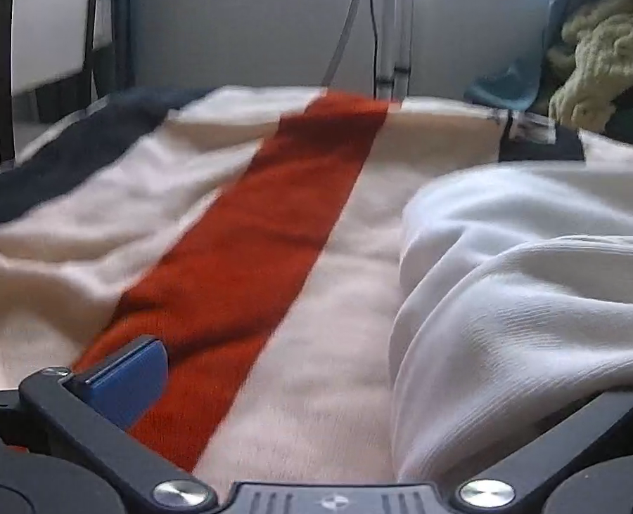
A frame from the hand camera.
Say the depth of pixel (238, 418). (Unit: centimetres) ~21.7 centimetres
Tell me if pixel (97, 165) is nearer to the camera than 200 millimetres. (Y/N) N
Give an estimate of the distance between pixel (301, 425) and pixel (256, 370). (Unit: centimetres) ~3.9 centimetres
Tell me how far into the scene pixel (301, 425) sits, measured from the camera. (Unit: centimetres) ~21.6 centimetres
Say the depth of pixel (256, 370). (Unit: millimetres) ~243 millimetres
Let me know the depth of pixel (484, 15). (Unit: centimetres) ~142.5 centimetres
